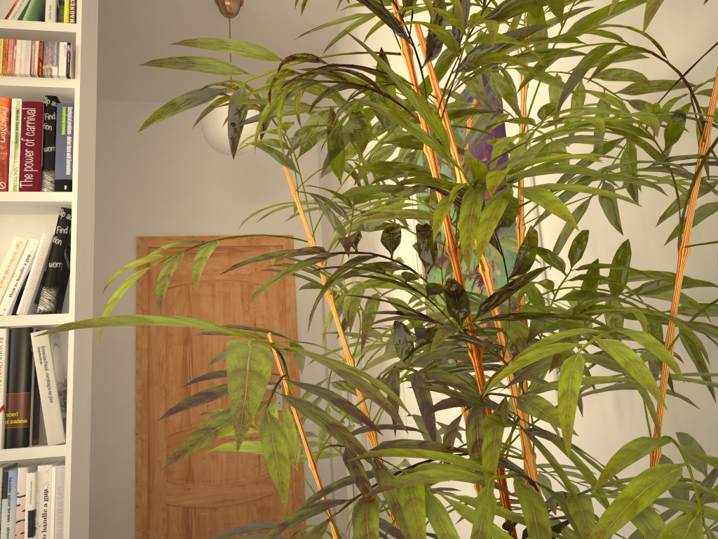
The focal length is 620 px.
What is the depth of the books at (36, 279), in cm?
186.4
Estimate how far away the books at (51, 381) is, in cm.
181.6
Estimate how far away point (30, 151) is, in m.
1.89
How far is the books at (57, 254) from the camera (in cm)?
187.5
